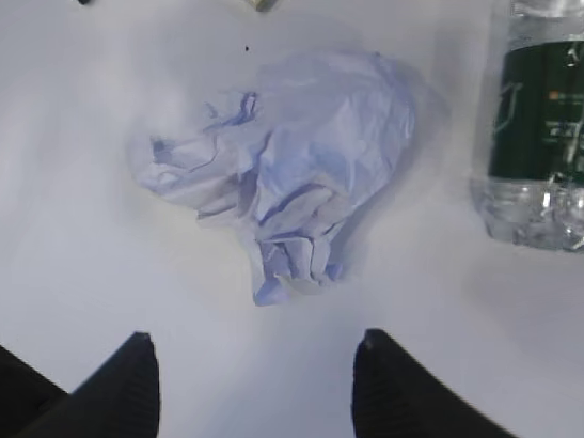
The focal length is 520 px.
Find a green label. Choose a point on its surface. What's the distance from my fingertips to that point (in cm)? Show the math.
Where the fingertips would meet: pixel (252, 346), depth ≈ 12.1 cm
Green label: pixel (546, 127), depth ≈ 20.7 cm
Forward = object depth - fingertip depth = 20.7 - 12.1 = 8.6 cm
Right of the fingertips ≈ 11.5 cm
Down from the fingertips ≈ -6.8 cm
Total distance = √(forward² + right² + down²) = √(8.6² + 11.5² + (-6.8)²) = 15.9 cm
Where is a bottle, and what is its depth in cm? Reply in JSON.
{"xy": [540, 186], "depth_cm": 20.9}
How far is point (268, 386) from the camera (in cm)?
28.6
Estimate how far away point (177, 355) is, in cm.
28.9
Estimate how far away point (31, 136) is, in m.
0.28
